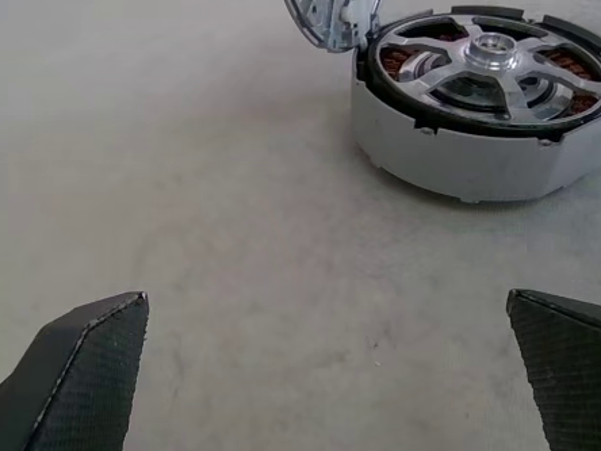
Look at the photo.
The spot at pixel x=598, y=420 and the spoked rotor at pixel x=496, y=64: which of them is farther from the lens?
My answer is the spoked rotor at pixel x=496, y=64.
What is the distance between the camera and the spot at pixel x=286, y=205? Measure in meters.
Its depth is about 0.160 m.
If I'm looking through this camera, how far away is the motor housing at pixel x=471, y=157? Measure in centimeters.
Around 14.6 cm.
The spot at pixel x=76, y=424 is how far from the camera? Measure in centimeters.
The depth is 6.4 cm.
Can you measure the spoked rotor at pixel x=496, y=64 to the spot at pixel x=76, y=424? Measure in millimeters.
They're about 150 mm apart.
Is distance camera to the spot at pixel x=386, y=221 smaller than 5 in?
No
